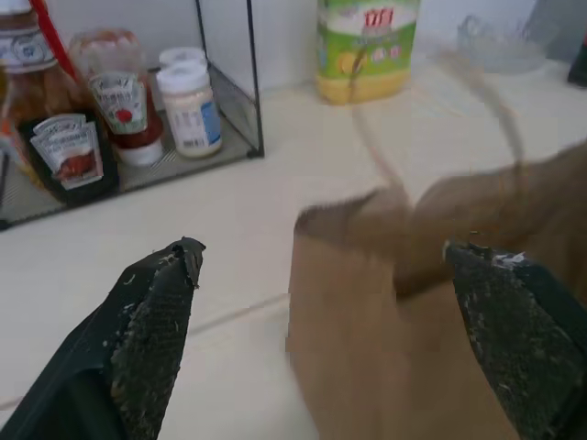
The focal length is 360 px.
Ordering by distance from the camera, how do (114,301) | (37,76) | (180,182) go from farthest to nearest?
(180,182), (37,76), (114,301)

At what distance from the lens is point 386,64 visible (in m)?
0.54

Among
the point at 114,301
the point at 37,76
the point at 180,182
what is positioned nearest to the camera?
the point at 114,301

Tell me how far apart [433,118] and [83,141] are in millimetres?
454

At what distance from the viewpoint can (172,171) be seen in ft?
1.45

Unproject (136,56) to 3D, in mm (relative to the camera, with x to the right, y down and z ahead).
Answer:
(-174, -182, 394)

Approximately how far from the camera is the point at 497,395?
7.9 cm

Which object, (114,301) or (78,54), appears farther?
(78,54)

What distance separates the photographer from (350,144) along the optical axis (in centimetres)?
48.1

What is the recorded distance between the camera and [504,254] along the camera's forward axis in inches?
3.33

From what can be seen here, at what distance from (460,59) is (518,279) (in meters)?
0.75

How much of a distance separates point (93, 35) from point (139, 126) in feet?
0.34

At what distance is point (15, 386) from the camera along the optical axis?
9.84 inches

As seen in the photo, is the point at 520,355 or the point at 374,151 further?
the point at 374,151

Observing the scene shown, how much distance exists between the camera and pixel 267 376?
24.6 centimetres

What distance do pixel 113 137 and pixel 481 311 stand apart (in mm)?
449

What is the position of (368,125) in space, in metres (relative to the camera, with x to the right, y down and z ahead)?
(0.107, -0.138, 0.520)

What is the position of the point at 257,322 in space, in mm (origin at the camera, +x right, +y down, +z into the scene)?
(-28, 79, 280)

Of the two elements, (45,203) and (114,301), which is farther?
(45,203)

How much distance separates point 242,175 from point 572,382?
398mm

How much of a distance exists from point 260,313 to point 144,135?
274mm

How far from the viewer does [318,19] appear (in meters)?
0.51

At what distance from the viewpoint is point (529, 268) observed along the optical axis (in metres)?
0.07
